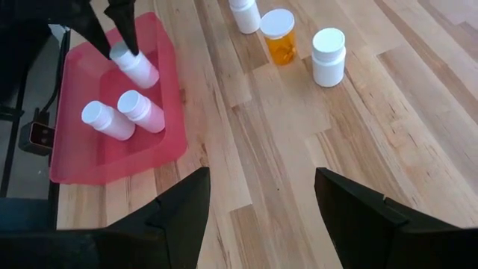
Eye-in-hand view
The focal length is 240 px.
Which way must the camera pan, left or right, for the white-capped white bottle at (135,66) to leave the frame without ever passing the middle?
Answer: right
Taking x to grow rightward, would the offset dx = x_centre - x_object for the white-capped white bottle at (135,66) be positive or negative?
Answer: positive
